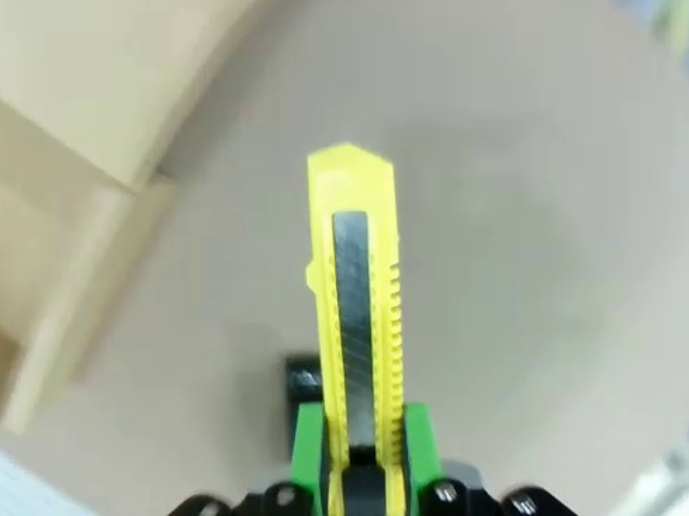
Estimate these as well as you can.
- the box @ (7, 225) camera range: 32 cm.
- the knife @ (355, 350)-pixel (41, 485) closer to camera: The knife @ (355, 350).
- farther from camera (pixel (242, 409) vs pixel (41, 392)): Pixel (242, 409).
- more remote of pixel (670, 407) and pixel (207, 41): Pixel (670, 407).
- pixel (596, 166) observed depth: 33 cm.
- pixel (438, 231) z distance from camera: 34 cm.
